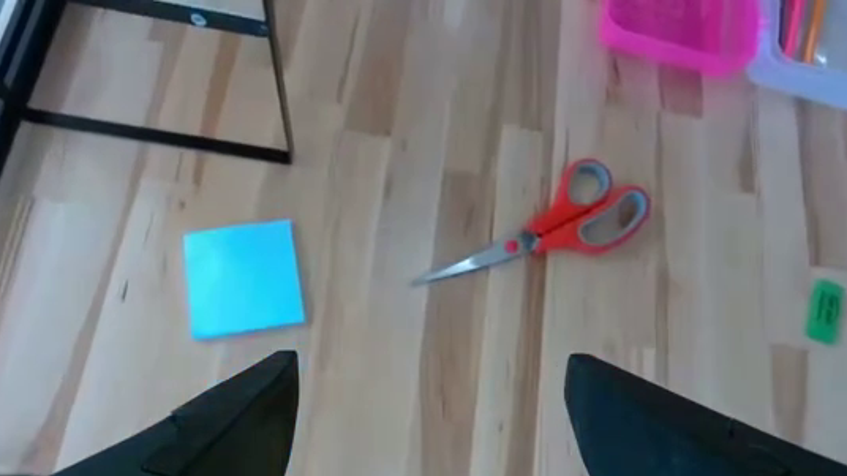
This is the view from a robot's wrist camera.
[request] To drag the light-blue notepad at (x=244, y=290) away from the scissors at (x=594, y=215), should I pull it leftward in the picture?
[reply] yes
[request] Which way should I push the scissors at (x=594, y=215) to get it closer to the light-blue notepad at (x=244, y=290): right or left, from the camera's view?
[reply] left
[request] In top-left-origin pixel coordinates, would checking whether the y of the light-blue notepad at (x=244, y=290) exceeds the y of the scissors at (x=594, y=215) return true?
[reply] yes
